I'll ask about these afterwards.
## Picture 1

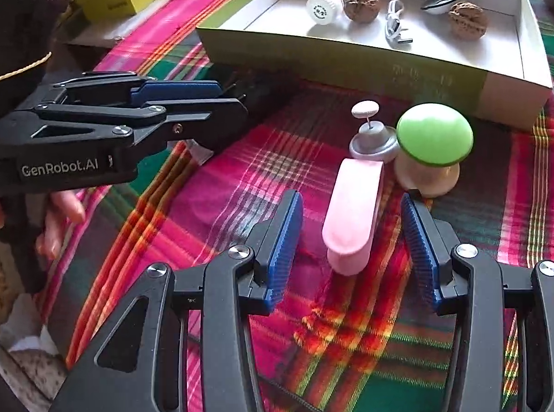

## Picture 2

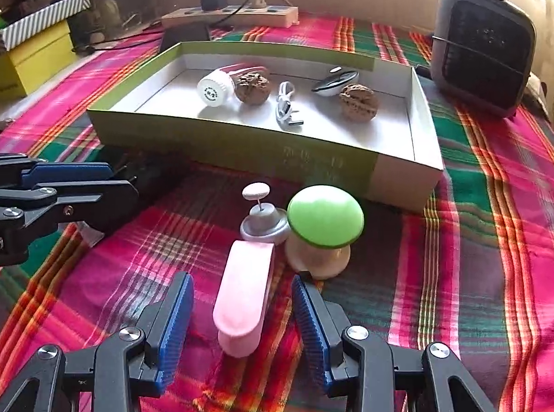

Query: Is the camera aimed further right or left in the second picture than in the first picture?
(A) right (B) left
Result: (A)
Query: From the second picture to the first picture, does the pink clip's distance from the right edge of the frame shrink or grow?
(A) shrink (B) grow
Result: (A)
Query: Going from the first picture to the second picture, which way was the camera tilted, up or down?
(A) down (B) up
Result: (B)
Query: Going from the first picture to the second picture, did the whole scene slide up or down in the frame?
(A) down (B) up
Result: (A)
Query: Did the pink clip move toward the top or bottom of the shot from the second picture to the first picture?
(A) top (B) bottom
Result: (A)
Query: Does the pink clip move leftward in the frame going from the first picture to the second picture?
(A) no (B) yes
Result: (B)
